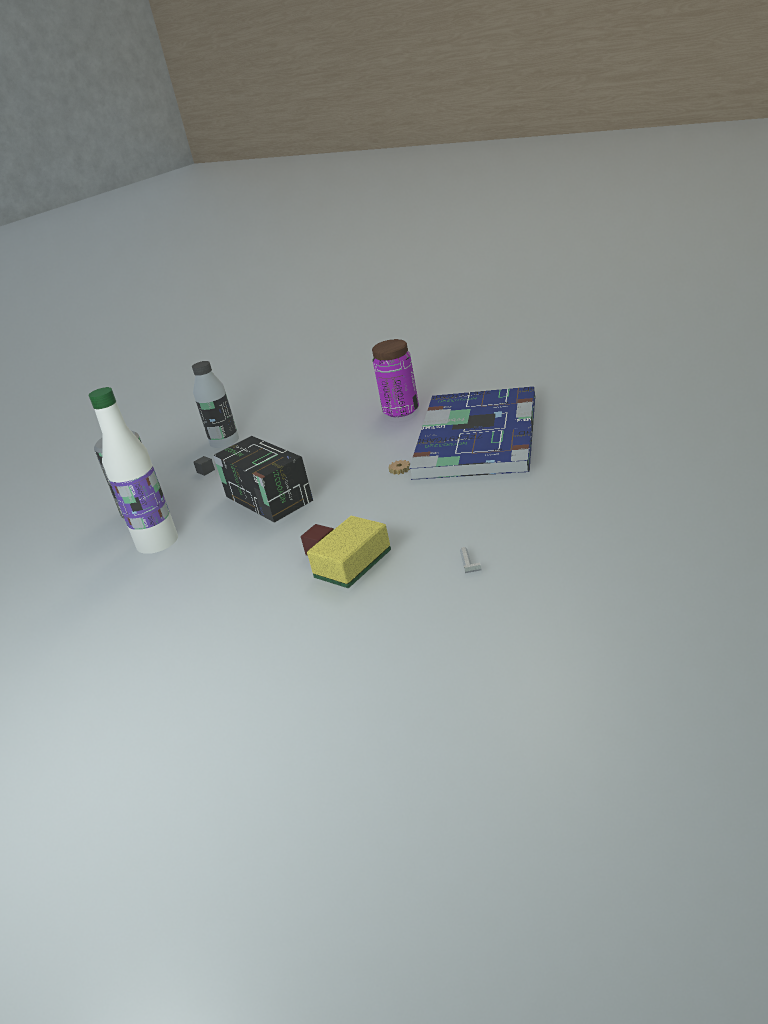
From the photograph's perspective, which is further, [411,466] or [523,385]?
[523,385]

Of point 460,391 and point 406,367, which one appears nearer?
point 406,367

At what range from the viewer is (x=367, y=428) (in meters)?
1.380

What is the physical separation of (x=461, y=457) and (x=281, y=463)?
0.837ft

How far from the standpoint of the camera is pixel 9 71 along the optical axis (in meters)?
4.085

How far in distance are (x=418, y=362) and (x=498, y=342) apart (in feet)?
0.524

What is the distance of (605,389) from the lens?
1.343 meters

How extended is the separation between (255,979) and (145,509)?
2.169ft

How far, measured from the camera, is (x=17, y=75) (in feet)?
13.507

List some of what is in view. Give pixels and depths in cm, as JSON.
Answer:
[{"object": "sponge", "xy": [349, 551], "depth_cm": 99.9}, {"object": "gear", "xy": [399, 467], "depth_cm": 122.8}]

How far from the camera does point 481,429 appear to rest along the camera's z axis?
1.258 metres

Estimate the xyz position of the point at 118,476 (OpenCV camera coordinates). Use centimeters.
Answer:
(-34.8, -4.7, 109.8)

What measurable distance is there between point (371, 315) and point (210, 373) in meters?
0.614

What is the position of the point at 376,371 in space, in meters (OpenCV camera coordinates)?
(-0.012, -0.229, 1.363)

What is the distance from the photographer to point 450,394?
1.389 m

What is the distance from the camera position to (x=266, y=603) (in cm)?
100.8

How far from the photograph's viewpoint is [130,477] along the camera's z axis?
1099 mm

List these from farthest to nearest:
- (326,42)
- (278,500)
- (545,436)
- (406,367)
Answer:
(326,42) > (406,367) > (545,436) > (278,500)
